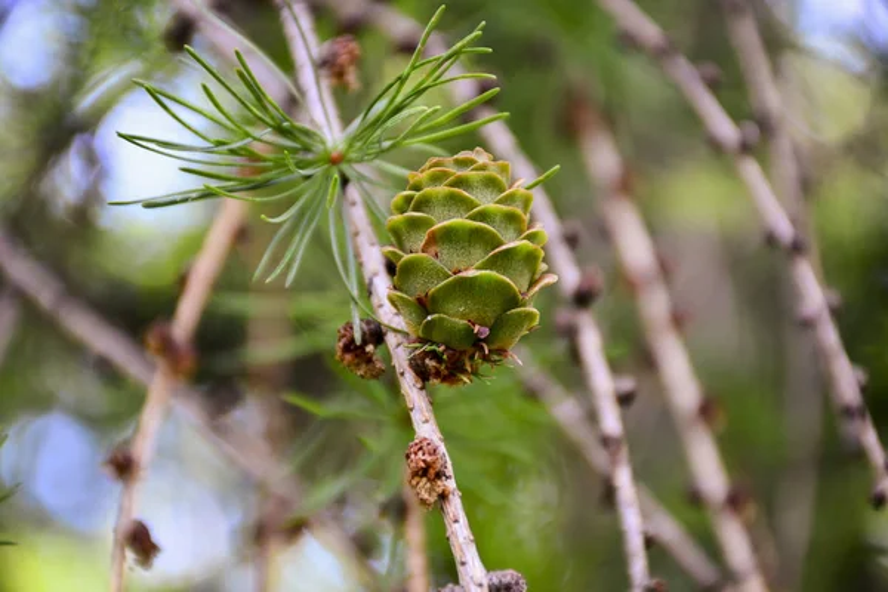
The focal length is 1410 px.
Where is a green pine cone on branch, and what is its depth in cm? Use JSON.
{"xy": [465, 264], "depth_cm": 16.7}
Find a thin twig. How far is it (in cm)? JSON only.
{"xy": [167, 375], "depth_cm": 22.7}
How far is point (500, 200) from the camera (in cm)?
17.0
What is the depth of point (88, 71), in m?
0.31
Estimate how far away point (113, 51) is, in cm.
30.8
